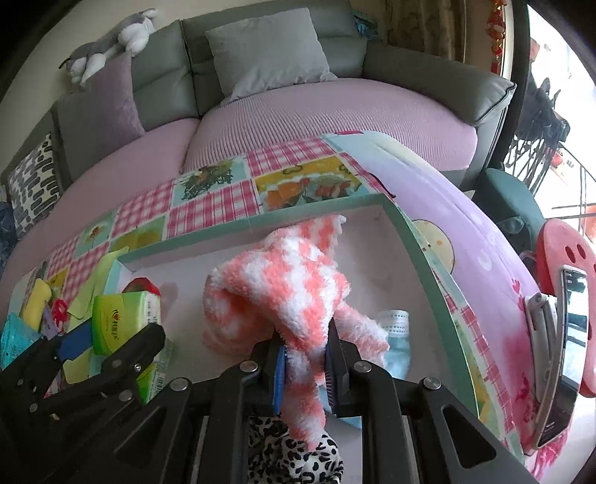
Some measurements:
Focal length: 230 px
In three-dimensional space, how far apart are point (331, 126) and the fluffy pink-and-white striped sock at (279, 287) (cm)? Around 40.7 centimeters
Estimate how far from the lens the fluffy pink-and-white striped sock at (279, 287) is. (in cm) Around 10.0 centimeters
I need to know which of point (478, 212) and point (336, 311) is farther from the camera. Point (478, 212)
